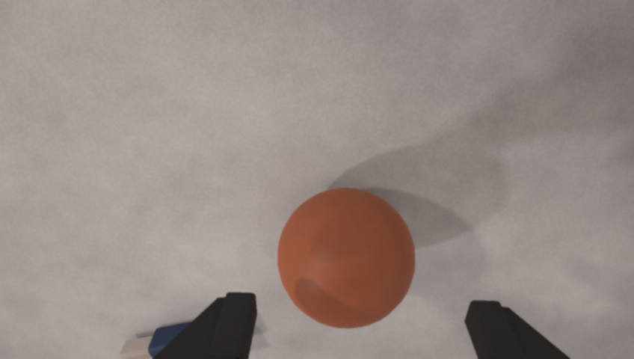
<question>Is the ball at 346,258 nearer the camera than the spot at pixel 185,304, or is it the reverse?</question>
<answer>the ball at 346,258</answer>
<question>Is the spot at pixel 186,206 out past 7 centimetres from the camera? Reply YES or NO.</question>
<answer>YES</answer>
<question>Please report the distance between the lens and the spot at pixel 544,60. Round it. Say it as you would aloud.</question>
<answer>eleven centimetres</answer>
